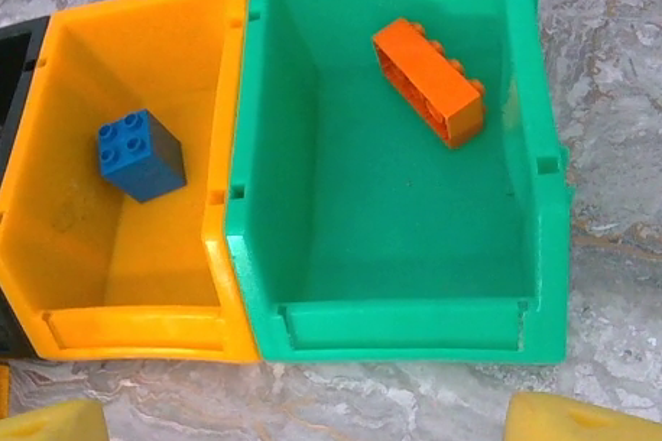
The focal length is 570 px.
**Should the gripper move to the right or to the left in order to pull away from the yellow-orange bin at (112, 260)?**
right

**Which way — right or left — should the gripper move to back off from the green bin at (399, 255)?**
left

